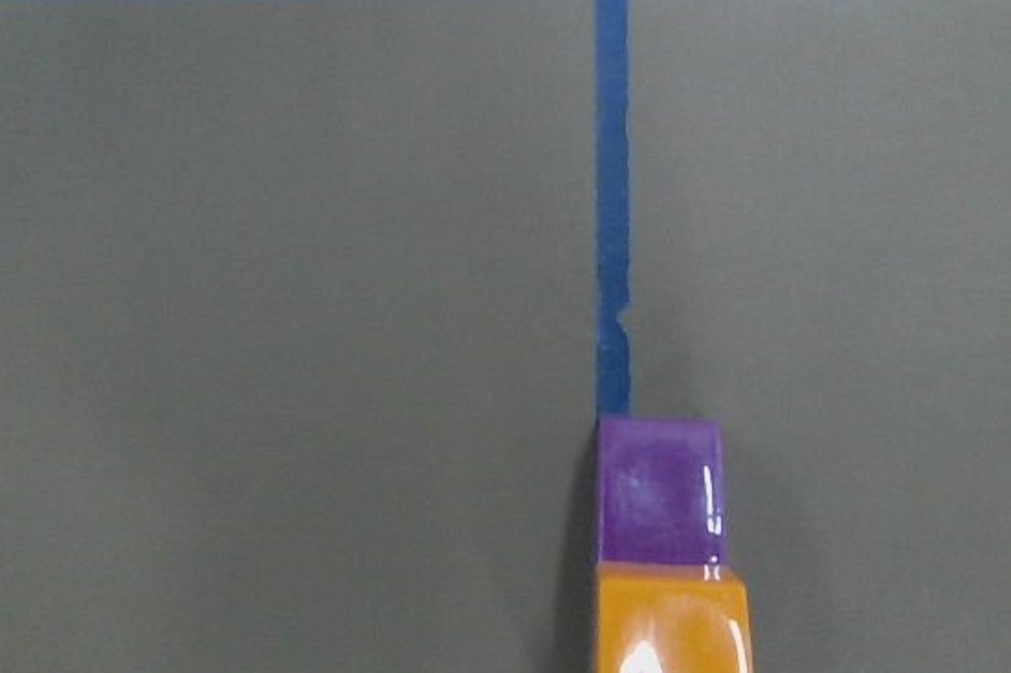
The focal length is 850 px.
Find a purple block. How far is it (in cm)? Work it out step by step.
Location: (663, 505)
Edges: (599, 490), (722, 490)
Span in pixels = 722 - 599 = 123 px
Actual span ~ 3.0 cm
Depth = focal length * actual span / span in pixels = 850 * 3.0 / 123 = 20.7 cm
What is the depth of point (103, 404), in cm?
23.9
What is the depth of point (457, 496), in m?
0.236
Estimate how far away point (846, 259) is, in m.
0.246
